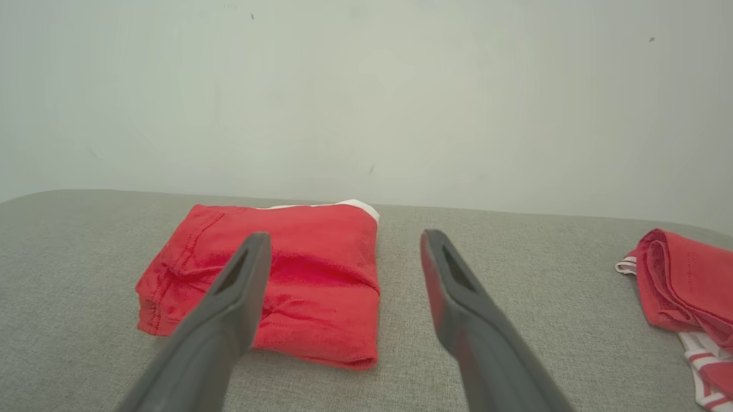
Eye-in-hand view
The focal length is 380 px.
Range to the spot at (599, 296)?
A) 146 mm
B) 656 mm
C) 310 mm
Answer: C
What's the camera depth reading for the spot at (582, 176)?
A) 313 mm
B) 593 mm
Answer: B
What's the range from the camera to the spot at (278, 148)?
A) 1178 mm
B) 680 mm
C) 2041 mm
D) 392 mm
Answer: B
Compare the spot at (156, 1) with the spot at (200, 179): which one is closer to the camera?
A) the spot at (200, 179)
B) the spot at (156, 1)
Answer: B
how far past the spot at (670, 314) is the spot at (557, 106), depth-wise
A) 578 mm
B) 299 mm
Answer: B
